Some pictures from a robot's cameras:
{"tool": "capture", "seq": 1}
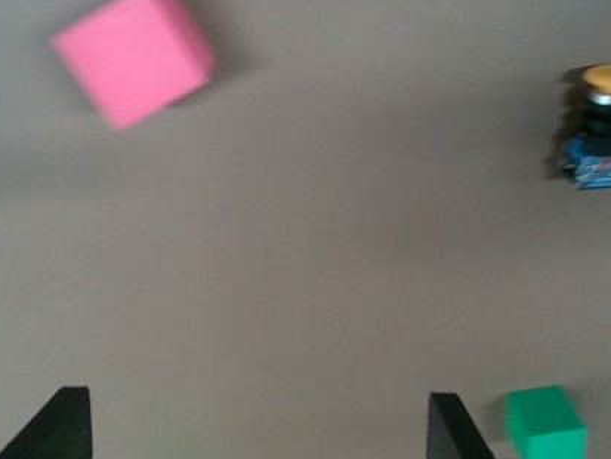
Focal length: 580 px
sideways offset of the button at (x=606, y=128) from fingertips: right: 21.5 cm
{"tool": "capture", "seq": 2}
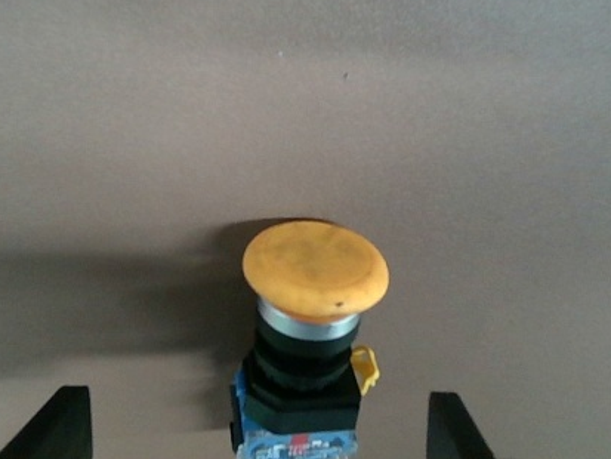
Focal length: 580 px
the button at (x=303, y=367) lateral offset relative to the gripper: right: 1.2 cm
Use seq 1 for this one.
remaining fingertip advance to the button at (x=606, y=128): 22.3 cm
